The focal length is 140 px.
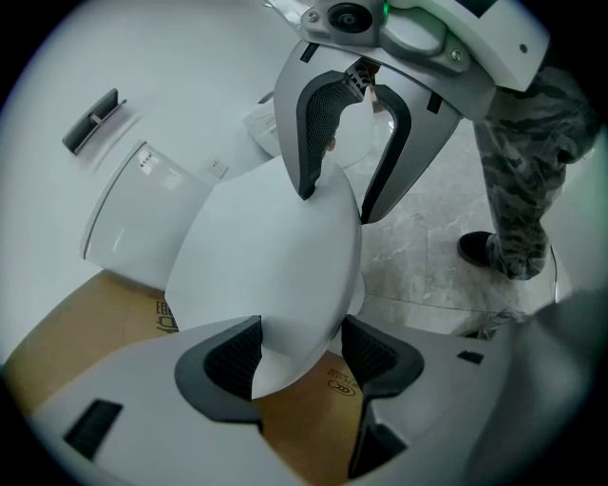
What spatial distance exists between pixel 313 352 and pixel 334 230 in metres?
0.08

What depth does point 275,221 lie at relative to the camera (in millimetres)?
131

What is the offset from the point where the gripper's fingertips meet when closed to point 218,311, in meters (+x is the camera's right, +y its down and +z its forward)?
(-0.092, 0.013, 0.013)

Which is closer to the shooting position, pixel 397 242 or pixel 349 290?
pixel 349 290

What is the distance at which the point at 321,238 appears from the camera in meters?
0.10

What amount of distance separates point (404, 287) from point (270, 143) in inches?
35.58

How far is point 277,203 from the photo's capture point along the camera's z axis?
0.14 meters

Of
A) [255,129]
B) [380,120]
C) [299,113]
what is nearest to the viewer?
[299,113]

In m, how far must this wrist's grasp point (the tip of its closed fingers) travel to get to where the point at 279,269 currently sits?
0.04

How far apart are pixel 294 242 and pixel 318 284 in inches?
1.53

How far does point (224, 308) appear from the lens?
12.0 centimetres

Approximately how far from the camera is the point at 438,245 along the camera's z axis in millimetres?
369

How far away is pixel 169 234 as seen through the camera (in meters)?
0.32

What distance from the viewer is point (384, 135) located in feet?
2.26

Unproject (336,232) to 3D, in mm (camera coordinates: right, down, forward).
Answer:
(24, -9, 102)

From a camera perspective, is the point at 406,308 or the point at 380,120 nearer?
the point at 406,308

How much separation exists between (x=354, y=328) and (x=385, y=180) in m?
0.09

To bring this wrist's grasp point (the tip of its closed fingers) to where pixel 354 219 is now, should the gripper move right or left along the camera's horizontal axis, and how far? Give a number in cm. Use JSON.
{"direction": "right", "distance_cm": 3.0}

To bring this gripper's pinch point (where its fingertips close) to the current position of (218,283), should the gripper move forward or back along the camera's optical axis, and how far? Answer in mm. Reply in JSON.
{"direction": "forward", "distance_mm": 27}

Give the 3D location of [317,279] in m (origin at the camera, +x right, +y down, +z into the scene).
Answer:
(0.009, 0.024, 0.096)

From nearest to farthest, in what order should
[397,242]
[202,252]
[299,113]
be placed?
[299,113] → [202,252] → [397,242]

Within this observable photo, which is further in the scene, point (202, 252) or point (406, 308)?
point (406, 308)

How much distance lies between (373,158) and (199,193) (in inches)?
32.21

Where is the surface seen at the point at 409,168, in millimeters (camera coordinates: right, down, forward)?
(64, -46, 69)

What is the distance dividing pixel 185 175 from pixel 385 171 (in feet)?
1.63

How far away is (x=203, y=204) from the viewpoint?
1.204 ft

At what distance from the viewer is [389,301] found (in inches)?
15.71
